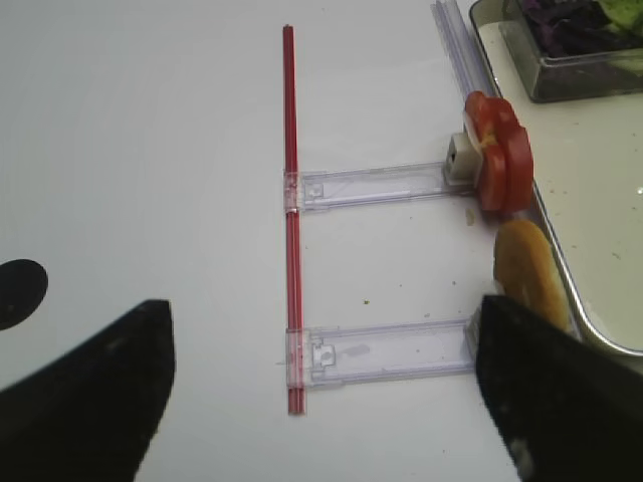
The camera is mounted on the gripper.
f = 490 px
Input: If the gripper were to line up with the red tomato slice @ [492, 180], would it shift left or right? Reply in plain English.
Output: I'm going with right.
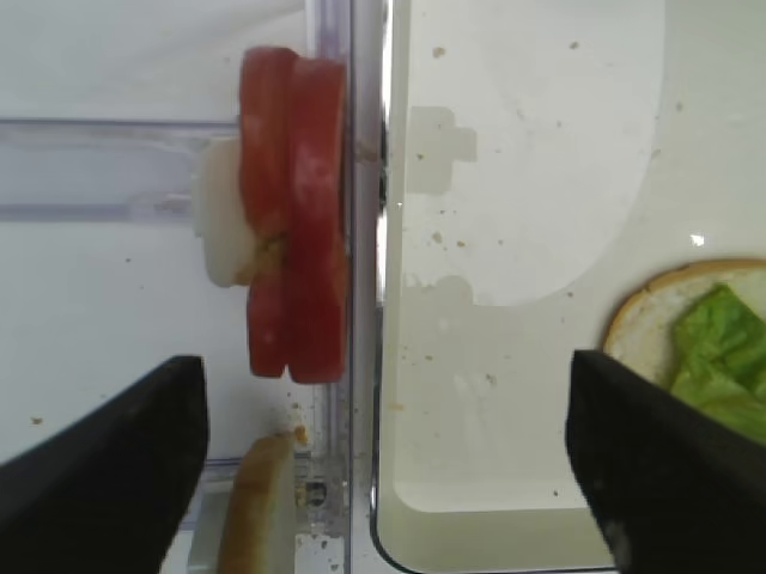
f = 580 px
Input: If the gripper were to line up with the glossy red tomato slice @ [267, 335], would it shift left or right? Reply in plain English.
Output: I'm going with left.
